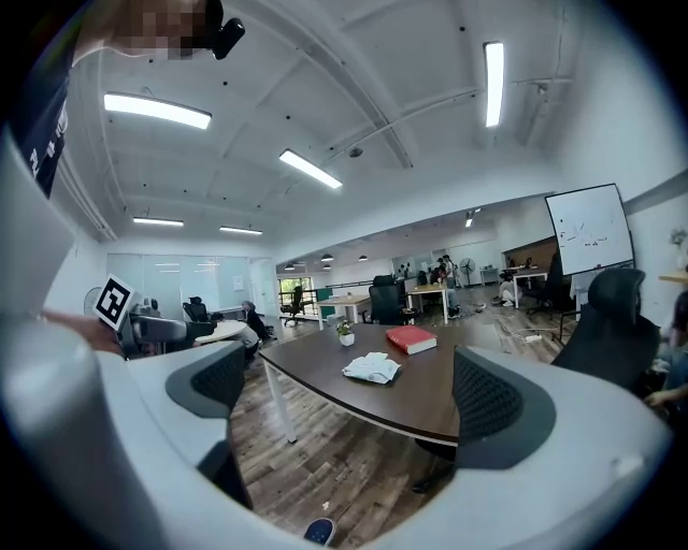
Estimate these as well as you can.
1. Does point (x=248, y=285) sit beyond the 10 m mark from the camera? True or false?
False
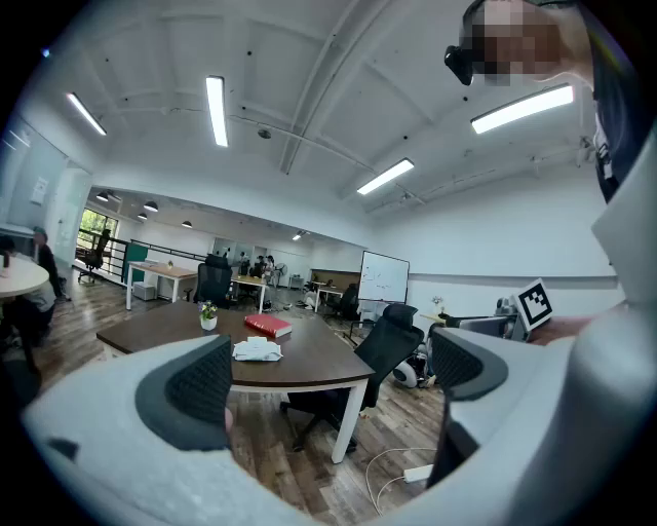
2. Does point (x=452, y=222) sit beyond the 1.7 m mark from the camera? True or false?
True
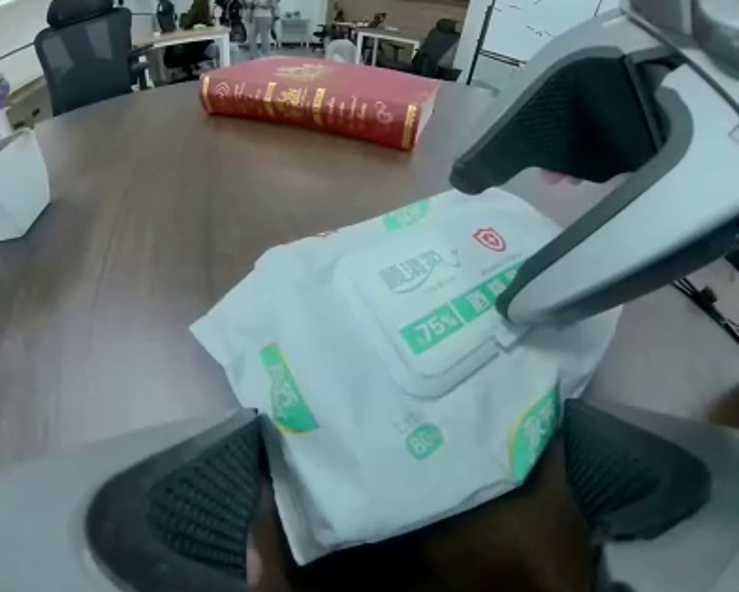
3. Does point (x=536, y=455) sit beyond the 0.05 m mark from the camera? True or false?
True
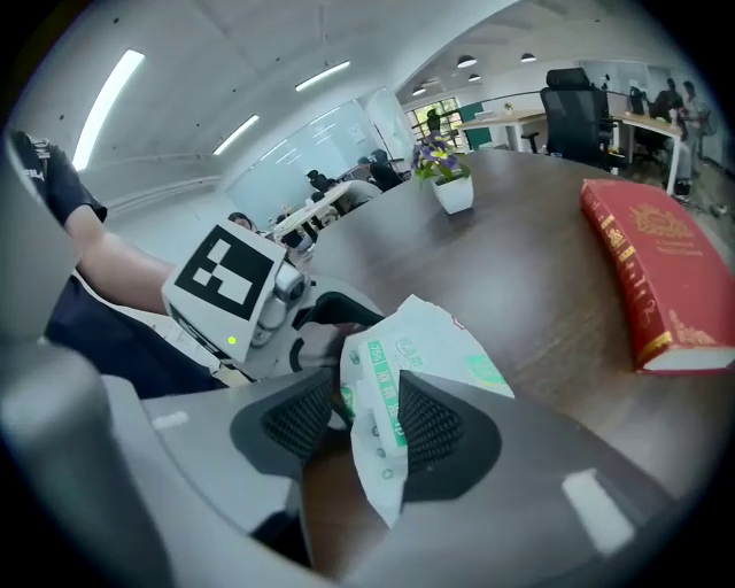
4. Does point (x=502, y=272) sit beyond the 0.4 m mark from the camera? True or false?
False
